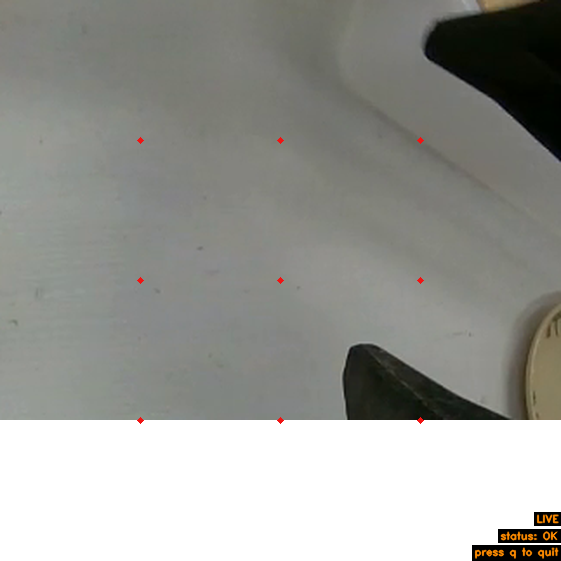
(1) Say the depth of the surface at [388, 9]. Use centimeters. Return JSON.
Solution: {"value_cm": 41.1}
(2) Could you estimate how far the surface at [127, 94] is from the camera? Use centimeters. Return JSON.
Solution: {"value_cm": 38.3}
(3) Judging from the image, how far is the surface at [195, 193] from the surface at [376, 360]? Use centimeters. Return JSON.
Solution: {"value_cm": 27.6}
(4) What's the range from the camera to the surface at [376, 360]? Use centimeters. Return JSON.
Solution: {"value_cm": 13.0}
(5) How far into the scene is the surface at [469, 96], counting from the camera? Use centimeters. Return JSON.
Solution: {"value_cm": 42.9}
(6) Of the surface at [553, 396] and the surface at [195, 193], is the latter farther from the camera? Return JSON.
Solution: {"value": false}
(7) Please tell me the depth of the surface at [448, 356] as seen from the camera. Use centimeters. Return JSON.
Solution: {"value_cm": 48.7}
